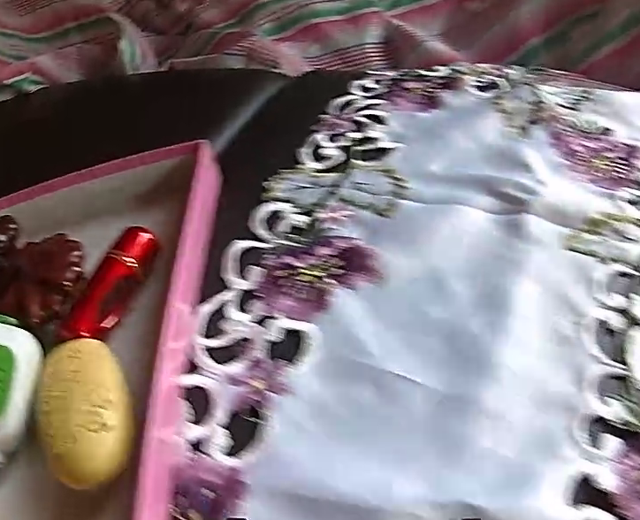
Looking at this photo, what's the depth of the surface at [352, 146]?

34.3 cm

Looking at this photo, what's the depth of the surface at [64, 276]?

25.2 cm

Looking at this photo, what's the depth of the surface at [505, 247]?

26.8 cm

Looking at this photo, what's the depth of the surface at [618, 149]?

31.7 cm

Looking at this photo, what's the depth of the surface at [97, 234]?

32.2 cm

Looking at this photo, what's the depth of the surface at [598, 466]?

18.3 cm

